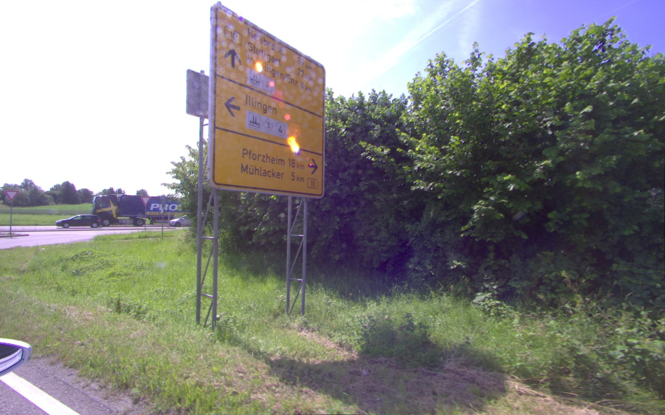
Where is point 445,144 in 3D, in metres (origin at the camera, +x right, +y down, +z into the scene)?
(2.58, -1.53, 7.80)

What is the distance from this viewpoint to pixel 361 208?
933 cm

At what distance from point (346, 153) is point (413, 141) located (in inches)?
76.4

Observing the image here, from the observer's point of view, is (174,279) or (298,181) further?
(174,279)

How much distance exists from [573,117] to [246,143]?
16.1 feet

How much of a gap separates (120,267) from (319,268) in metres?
6.07

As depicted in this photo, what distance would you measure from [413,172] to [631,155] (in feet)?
12.5

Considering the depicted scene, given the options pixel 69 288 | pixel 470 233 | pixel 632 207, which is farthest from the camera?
pixel 69 288

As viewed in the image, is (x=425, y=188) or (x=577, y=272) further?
(x=425, y=188)

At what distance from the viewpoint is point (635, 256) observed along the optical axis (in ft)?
20.6

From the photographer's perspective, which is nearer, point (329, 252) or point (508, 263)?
point (508, 263)

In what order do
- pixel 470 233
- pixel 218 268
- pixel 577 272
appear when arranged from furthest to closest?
pixel 218 268, pixel 470 233, pixel 577 272

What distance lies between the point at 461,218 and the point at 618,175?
271 centimetres

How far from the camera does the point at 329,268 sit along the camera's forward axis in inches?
359

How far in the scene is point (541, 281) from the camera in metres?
5.72

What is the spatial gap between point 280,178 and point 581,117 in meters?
4.92

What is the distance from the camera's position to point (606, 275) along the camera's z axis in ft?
18.9

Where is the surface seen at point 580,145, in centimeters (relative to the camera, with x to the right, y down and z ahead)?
(386, -102, 530)

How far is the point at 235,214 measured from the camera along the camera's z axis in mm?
11628

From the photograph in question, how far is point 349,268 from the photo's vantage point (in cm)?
883

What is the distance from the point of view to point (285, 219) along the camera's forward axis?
9112mm

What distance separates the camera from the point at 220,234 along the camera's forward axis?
12442 mm

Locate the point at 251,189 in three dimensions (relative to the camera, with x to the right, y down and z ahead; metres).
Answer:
(-1.24, -0.36, 5.17)
